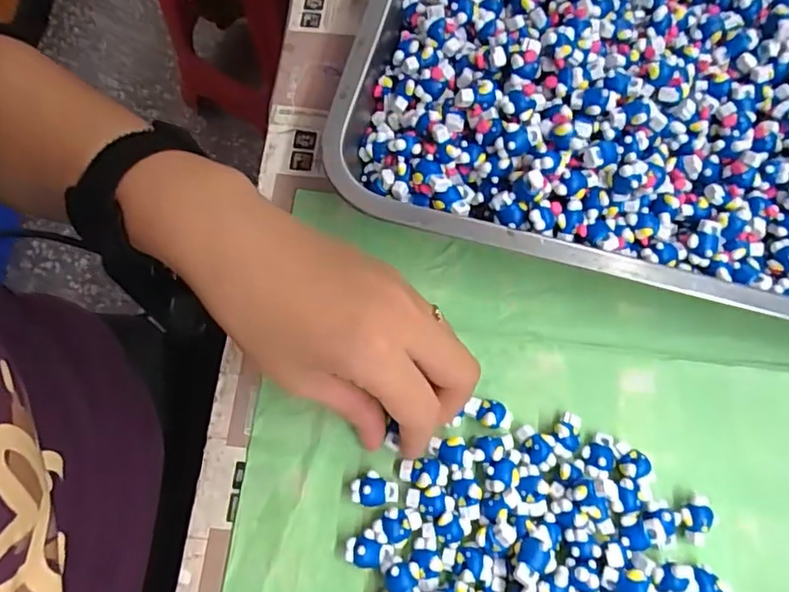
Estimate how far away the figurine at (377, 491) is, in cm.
26.1
